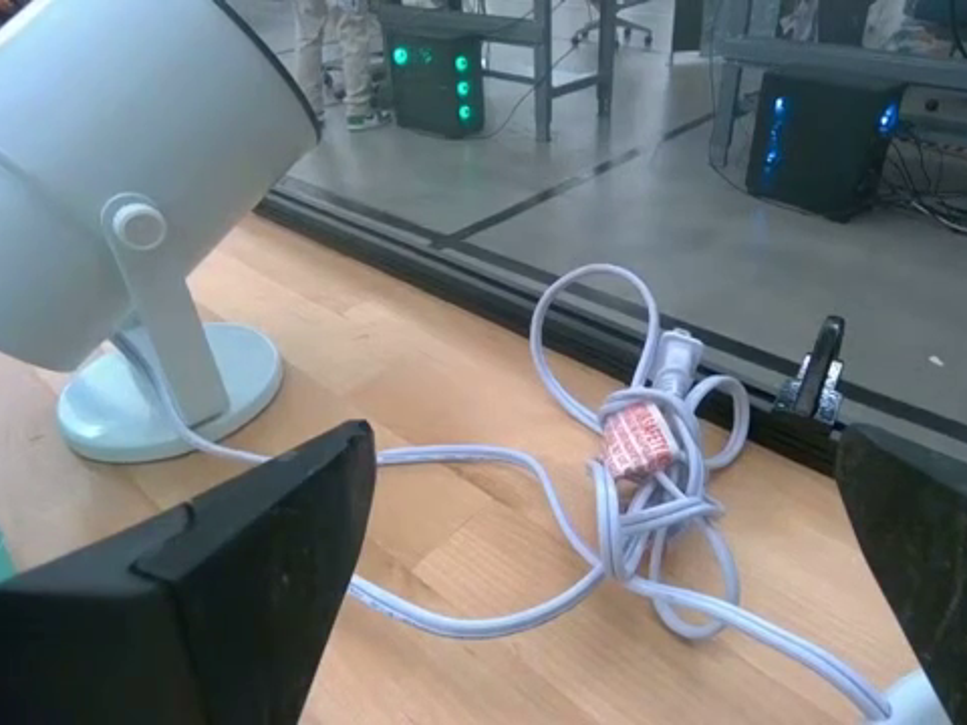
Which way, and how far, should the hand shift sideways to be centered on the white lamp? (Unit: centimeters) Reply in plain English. Roughly 17.0 centimeters left.
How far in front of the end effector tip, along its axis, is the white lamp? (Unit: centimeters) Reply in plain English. Around 15.3 centimeters to go.
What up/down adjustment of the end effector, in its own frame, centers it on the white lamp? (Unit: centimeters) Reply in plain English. Shift 4.9 centimeters up to line up.
